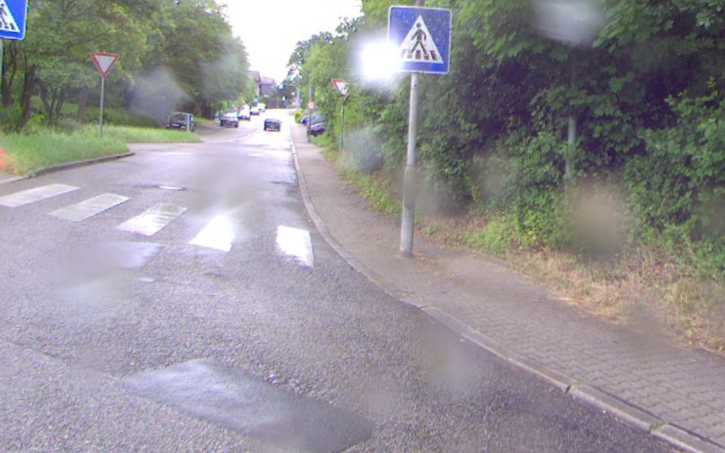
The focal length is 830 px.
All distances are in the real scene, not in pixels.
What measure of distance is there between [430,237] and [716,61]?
4.97 m

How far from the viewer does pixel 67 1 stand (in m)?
22.6

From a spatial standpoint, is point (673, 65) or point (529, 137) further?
point (529, 137)

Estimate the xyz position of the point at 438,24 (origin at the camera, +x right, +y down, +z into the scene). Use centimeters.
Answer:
(100, -257, 1088)

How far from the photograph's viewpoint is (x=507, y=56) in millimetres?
9818

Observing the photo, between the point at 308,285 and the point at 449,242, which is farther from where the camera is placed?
the point at 449,242

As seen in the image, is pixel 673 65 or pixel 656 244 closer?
pixel 656 244

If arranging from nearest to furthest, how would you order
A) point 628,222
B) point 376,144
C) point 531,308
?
point 531,308 < point 628,222 < point 376,144

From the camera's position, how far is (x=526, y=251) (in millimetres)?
10620

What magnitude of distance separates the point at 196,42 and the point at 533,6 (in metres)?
61.7

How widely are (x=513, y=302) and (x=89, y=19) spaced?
15669 mm

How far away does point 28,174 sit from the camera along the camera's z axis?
55.5ft

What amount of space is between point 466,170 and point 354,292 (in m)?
5.25

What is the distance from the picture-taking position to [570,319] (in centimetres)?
769

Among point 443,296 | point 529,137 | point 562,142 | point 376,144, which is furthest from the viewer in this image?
point 376,144

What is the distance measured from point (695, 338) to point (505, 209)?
5.80 metres

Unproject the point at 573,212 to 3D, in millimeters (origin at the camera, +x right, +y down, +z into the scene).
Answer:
(2680, -160, 10321)

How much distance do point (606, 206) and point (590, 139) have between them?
1.22 metres

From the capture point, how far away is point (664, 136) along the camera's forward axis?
9.13 metres

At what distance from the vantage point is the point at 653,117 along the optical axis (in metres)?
9.96

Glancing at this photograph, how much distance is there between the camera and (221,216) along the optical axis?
14.3 meters

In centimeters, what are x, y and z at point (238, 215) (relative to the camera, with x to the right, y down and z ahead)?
(-202, -19, 1472)

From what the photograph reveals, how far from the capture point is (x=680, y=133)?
29.1 feet
